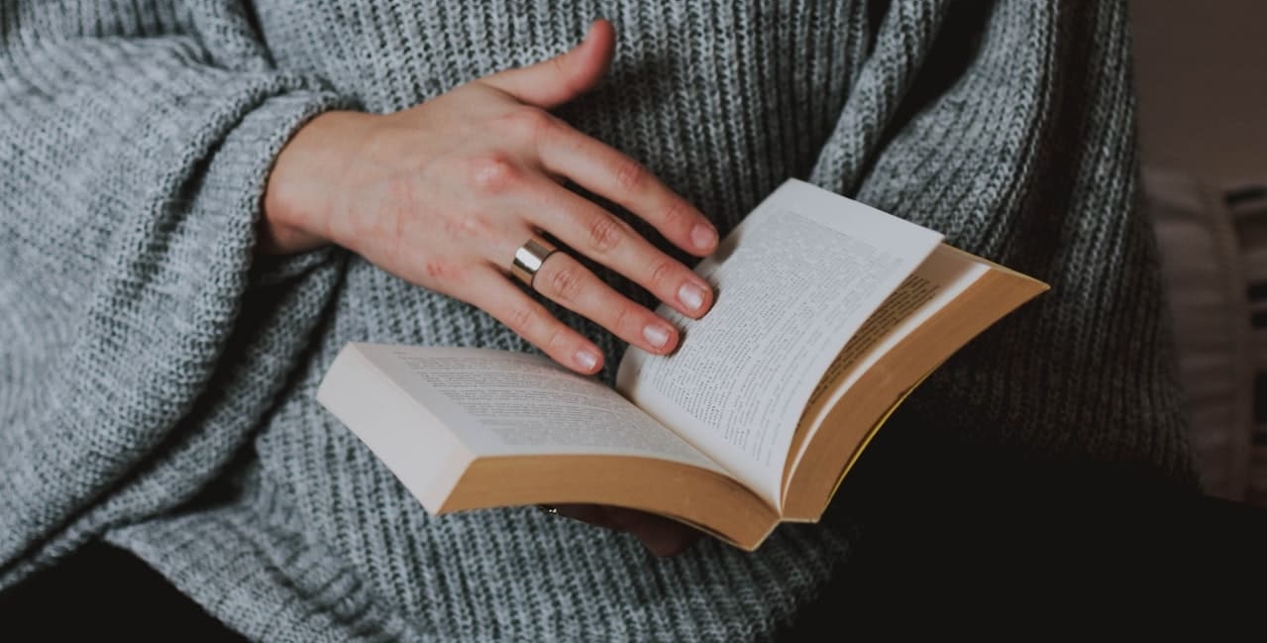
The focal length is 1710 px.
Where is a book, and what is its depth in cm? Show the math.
Location: (707, 397)
Edge pixels: (388, 463), (1047, 285)
Apparent size = √((1047 − 388)² + (463 − 285)²) = 683 px
Physical size ≈ 25.5 cm
Depth = focal length × physical size / apparent size = 1710 × 25.5 / 683 = 63.8 cm
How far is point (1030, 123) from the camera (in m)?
0.774
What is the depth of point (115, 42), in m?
0.788
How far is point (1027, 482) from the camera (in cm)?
79.2
